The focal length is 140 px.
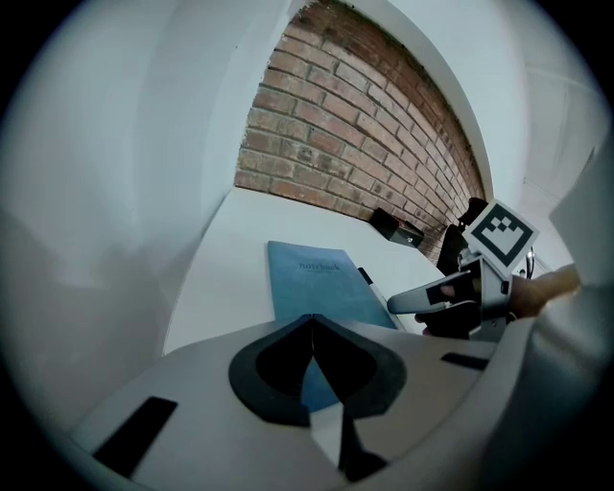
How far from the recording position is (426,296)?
129mm

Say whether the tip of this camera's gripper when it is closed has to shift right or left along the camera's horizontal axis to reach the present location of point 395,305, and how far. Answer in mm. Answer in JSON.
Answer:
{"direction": "right", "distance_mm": 104}

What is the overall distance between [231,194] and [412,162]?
694mm

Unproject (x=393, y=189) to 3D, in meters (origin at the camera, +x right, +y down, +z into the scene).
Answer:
(0.367, -0.234, 0.550)

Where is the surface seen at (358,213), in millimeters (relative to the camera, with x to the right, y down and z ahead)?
(207, -126, 576)

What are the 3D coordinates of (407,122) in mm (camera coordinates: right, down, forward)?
(372, -459, 385)

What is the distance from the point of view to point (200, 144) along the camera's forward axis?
15.6 centimetres

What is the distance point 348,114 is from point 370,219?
41.8 cm

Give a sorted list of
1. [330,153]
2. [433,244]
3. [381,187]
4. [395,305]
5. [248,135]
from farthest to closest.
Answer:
[433,244] → [381,187] → [330,153] → [248,135] → [395,305]

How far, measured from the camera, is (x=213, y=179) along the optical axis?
0.246 meters

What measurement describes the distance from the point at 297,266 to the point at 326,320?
11.3cm

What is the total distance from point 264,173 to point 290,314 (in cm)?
39.9

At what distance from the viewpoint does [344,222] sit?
0.485m

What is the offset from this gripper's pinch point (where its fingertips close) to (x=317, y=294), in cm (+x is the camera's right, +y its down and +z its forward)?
(0.2, 0.9, 5.9)

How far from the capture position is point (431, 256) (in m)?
1.058

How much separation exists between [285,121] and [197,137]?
27.9 cm

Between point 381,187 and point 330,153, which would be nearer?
point 330,153

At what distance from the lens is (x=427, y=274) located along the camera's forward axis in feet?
1.288

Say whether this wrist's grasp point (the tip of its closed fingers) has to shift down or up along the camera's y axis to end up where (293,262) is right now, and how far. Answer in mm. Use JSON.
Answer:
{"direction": "up", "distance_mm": 27}

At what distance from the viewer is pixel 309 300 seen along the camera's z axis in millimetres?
159

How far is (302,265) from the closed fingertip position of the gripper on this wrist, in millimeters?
99

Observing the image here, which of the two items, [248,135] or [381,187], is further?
[381,187]

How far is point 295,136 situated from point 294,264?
1.209ft

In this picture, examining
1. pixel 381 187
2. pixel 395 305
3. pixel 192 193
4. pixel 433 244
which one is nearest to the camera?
pixel 395 305

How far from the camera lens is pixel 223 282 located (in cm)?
14.5

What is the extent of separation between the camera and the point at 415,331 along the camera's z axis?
182mm

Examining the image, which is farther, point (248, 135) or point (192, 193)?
point (248, 135)
